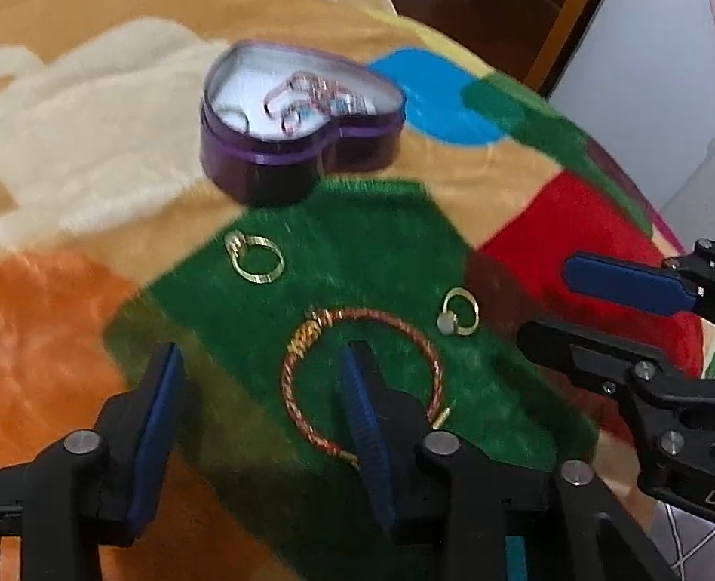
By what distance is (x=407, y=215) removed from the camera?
204 mm

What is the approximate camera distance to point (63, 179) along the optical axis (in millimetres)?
177

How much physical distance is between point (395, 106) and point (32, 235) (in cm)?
17.2

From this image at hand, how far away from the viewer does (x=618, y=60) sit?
924mm

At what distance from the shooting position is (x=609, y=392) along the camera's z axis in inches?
5.04

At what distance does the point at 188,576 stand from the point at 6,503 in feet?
0.195

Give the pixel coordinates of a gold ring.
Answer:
(237, 247)

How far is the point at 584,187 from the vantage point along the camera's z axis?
0.832 feet

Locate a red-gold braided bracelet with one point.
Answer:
(429, 367)

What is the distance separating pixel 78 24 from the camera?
21.6 centimetres

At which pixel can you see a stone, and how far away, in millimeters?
[448,324], 181 millimeters

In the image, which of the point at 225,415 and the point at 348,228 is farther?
the point at 348,228

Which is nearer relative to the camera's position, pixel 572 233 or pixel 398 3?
pixel 572 233

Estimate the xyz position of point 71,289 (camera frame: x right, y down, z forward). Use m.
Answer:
(-0.104, 0.002, 0.147)

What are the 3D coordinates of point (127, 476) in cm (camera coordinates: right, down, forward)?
(-3.9, 3.5, 7.1)

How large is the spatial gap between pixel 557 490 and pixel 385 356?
0.099 meters

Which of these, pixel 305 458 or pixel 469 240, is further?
pixel 469 240

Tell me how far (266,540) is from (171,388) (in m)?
0.055

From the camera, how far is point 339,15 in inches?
12.05

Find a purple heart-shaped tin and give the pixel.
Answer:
(301,128)

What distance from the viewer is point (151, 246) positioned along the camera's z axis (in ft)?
0.555
